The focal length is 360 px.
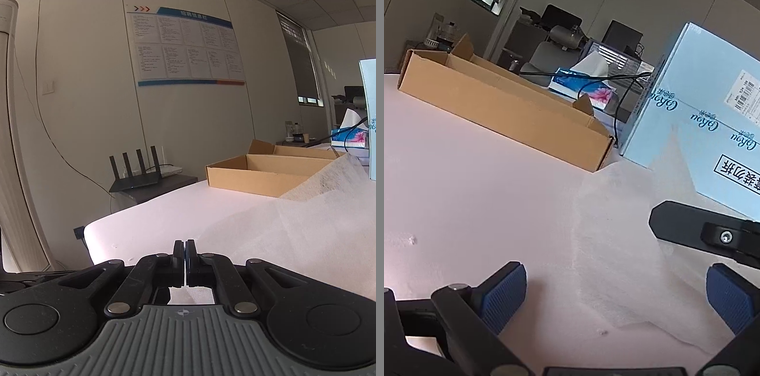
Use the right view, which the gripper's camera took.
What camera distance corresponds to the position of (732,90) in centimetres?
60.0

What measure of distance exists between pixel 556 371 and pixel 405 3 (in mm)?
2449

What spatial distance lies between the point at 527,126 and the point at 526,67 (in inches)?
133.28

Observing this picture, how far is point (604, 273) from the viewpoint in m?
0.224

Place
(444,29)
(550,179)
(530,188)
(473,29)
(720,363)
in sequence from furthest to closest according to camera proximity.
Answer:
(473,29), (444,29), (550,179), (530,188), (720,363)

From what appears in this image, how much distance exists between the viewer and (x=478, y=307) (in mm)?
102

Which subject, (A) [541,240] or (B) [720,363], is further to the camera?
(A) [541,240]

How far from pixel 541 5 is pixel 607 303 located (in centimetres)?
444.9

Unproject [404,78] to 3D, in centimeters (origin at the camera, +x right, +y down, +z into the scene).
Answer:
(-20.6, -13.0, 39.1)

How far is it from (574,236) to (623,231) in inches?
2.48

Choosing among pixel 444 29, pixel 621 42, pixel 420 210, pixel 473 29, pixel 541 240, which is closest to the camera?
pixel 420 210

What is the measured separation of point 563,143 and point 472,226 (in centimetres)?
24.2

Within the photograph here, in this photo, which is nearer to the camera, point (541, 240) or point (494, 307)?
point (494, 307)

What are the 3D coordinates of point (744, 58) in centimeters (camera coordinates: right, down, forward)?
(31.2, -24.1, 58.0)

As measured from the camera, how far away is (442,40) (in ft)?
7.703

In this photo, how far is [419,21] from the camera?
2.220 metres

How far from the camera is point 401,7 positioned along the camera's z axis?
1894 mm

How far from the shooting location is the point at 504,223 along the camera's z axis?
22.9 centimetres

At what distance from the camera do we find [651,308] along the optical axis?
205 millimetres

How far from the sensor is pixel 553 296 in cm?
18.0

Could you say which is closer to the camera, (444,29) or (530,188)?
(530,188)

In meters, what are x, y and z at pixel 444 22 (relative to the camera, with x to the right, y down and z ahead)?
(-1.069, -1.323, 2.593)

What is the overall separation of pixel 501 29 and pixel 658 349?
14.533ft
